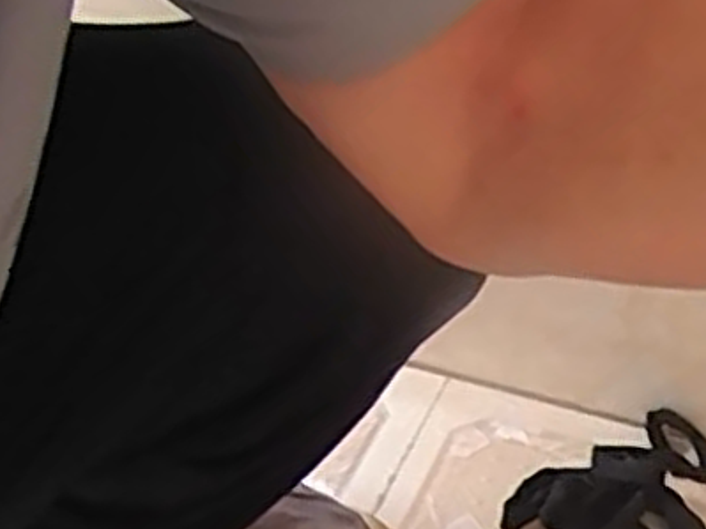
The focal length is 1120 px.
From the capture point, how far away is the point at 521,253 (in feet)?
1.052

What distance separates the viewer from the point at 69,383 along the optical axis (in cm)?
43.4

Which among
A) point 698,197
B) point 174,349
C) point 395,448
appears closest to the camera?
point 698,197

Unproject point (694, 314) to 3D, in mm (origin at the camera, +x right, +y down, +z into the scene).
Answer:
(218, 32, 711)

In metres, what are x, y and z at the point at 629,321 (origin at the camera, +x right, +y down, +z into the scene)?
(0.183, 0.038, 0.740)

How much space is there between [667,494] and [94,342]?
0.448 metres

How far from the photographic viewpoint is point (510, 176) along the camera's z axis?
1.006 ft

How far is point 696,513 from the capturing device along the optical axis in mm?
719

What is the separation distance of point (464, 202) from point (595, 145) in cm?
5.3

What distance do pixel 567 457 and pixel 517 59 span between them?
0.522 m

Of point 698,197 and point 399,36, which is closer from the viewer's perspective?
point 698,197

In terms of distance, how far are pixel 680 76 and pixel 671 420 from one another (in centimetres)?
54.3

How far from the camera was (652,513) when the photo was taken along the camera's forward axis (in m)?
0.724

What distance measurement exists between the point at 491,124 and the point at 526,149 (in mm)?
13

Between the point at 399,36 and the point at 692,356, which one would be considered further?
the point at 692,356

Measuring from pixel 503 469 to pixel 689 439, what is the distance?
0.419 ft

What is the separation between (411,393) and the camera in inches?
32.87

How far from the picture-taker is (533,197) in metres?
0.305

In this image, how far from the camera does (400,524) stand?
743 mm

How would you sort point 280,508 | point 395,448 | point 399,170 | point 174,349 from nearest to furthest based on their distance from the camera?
point 399,170 < point 174,349 < point 280,508 < point 395,448

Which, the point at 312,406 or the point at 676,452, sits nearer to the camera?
the point at 312,406

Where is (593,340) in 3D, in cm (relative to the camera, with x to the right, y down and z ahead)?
(16.5, 5.2, 76.2)

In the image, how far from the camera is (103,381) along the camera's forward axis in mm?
427
